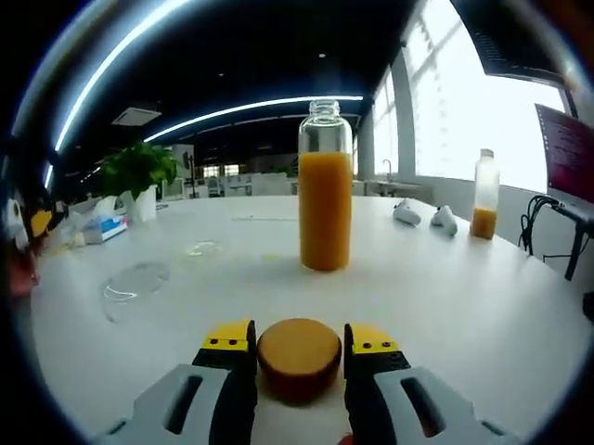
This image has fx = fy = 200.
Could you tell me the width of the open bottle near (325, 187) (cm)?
6.4cm.
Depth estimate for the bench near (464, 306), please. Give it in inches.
5.8in.
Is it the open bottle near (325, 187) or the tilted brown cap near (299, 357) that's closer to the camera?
The tilted brown cap.
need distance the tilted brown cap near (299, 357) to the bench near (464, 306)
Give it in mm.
185mm.
